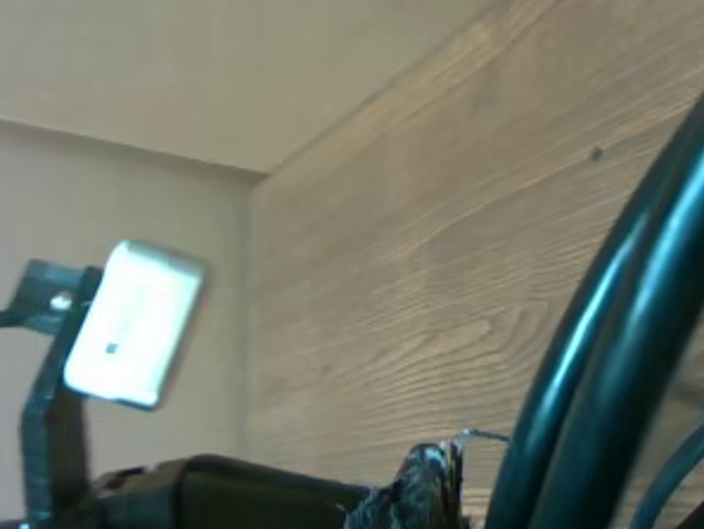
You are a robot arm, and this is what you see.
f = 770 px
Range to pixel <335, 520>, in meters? 0.227
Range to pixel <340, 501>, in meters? 0.232
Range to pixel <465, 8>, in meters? 0.626
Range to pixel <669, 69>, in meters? 0.449
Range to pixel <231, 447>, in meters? 0.982
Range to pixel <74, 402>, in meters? 0.218
